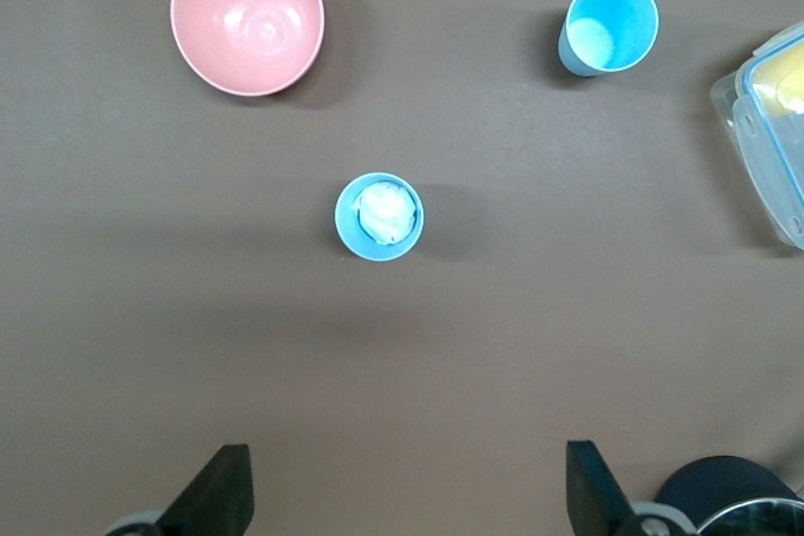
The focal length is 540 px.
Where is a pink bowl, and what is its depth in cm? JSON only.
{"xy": [247, 17], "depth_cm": 50.0}
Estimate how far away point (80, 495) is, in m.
0.592
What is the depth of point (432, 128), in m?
0.535
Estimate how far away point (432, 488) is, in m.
0.593
